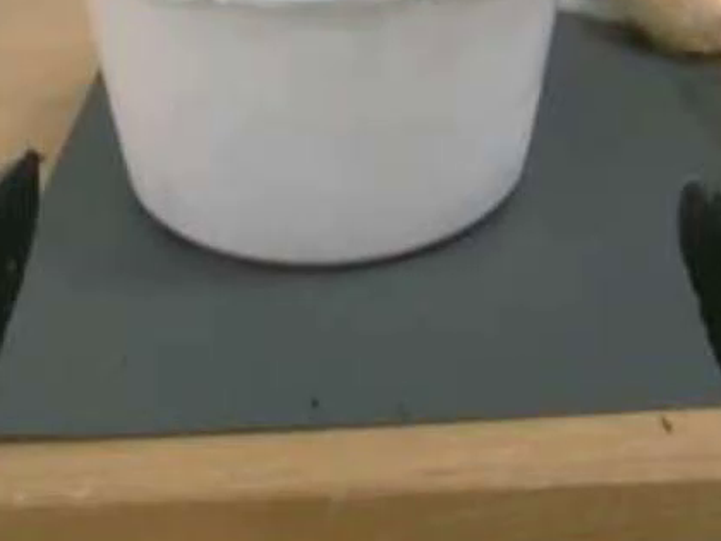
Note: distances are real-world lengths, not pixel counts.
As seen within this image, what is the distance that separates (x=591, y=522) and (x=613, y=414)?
0.027 metres

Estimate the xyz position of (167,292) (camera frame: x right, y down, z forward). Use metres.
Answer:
(-0.075, 0.006, 0.318)

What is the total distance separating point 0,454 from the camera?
10.14 inches

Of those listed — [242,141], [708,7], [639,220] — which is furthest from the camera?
[708,7]

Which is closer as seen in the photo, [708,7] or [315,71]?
[315,71]

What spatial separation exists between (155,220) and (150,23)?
3.41 inches

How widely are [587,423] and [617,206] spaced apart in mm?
115

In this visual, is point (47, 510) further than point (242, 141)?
No

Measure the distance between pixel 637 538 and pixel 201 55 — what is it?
0.597ft

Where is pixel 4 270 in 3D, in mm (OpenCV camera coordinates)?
(-49, 0, 112)

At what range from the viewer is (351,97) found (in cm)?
28.6

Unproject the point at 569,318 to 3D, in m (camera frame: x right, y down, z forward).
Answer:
(0.074, 0.012, 0.306)

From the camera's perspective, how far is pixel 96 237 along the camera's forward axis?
0.345 m

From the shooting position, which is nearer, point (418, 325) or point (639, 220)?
point (418, 325)

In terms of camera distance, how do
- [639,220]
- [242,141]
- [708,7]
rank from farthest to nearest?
1. [708,7]
2. [639,220]
3. [242,141]

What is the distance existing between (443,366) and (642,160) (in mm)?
159

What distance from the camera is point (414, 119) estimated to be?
0.978 ft

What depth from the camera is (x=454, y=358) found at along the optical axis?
0.290 metres

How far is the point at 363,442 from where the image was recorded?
0.865ft

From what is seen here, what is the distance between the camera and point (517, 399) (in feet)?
0.907

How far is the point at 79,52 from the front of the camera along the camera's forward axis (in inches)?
20.51

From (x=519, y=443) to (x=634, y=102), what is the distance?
226 millimetres

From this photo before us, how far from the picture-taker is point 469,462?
25.8cm
